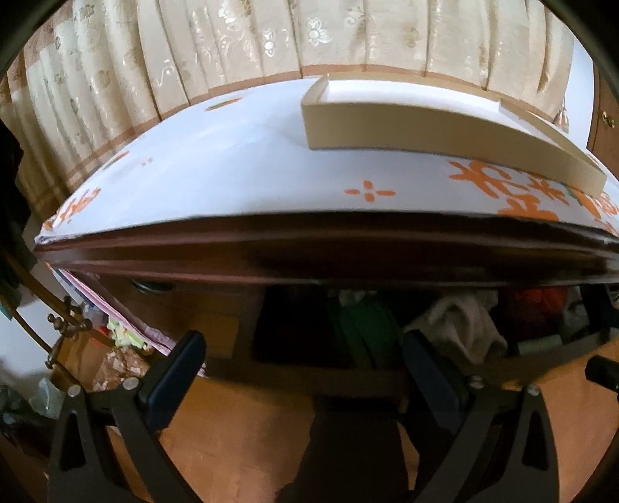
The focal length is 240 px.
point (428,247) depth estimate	9.0 centimetres
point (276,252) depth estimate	10.8 centimetres
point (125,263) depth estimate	14.6 centimetres
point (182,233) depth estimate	11.1 centimetres
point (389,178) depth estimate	10.5 centimetres
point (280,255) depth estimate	10.9 centimetres
